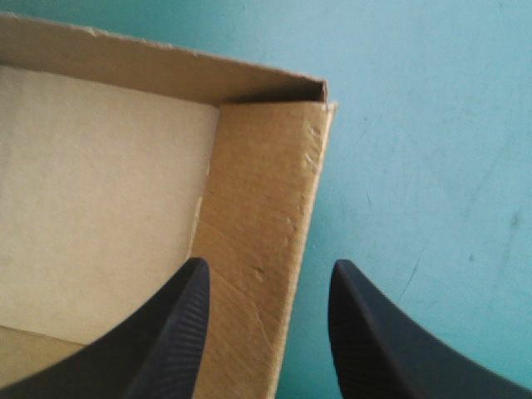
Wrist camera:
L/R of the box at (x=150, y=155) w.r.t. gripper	left
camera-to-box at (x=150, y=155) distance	27.3 centimetres
